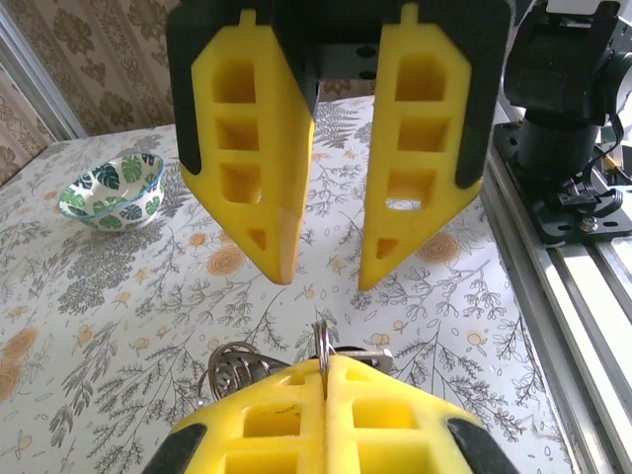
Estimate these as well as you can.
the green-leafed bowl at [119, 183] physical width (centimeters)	12
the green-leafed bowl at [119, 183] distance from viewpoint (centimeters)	49
